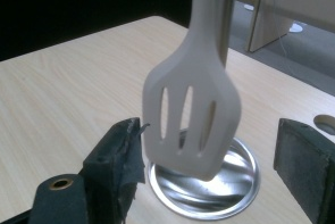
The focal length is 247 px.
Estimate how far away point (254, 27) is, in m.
2.01
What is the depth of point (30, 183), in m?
0.31
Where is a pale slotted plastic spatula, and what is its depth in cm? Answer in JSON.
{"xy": [192, 118], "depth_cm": 18.5}
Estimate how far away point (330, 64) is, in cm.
210.9
